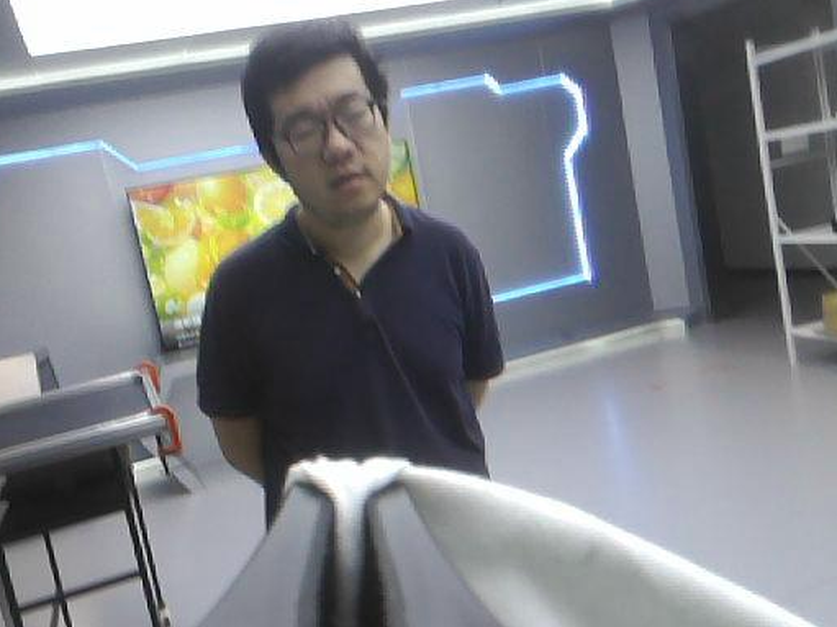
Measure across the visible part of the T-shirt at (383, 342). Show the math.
Real span ≈ 44.2 cm
Endpoints: (198, 383), (494, 318)
Span in the image = √((494 - 198)² + (383 - 318)²) = 303 px
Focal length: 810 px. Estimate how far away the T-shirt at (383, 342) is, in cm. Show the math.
Distance from the camera = focal length · real span / span in the image = 810 · 44.2 / 303 = 118.2 cm
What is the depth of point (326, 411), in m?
1.087
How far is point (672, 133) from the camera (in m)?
5.957
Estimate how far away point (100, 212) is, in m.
5.211
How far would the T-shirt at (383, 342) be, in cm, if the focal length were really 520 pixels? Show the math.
Distance from the camera = focal length · real span / span in the image = 520 · 44.2 / 303 = 75.9 cm
